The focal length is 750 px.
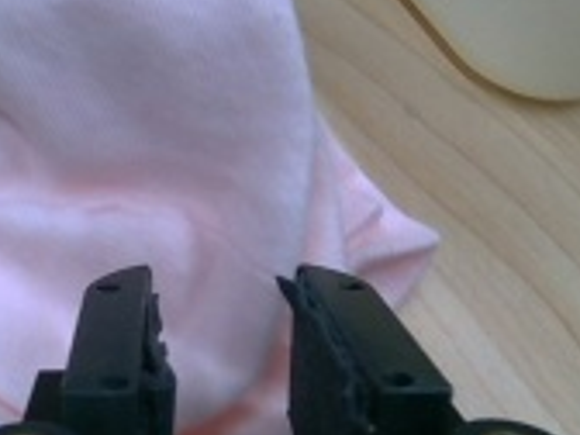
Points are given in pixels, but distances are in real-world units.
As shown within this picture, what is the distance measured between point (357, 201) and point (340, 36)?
0.07 meters

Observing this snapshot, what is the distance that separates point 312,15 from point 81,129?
0.10m

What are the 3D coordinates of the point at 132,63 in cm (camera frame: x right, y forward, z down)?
(-2.2, 10.2, -2.1)

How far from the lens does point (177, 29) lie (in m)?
0.10

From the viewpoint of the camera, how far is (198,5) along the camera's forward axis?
0.10m

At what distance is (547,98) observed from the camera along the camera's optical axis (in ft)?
0.63

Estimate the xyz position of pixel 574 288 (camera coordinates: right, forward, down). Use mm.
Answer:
(58, 167, 15)

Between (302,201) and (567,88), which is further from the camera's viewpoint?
(567,88)

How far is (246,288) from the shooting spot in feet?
0.33

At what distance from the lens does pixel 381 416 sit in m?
0.07

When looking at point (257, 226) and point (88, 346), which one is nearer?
point (88, 346)

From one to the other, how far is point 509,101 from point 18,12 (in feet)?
0.41

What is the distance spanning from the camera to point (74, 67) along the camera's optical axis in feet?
0.37

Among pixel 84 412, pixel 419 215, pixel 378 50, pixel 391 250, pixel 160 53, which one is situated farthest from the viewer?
pixel 378 50

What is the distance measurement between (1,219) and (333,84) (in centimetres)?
10.0

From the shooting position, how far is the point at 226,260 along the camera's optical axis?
10.2cm

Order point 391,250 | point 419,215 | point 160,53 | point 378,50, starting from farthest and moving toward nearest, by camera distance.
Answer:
point 378,50, point 419,215, point 391,250, point 160,53

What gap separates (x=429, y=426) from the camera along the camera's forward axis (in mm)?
67

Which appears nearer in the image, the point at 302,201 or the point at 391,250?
the point at 302,201

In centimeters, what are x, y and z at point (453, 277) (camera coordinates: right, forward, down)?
(3.3, 16.1, 1.3)

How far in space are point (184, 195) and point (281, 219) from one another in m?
0.01

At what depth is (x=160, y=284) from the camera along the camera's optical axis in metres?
0.10

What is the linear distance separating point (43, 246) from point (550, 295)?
10.8 centimetres
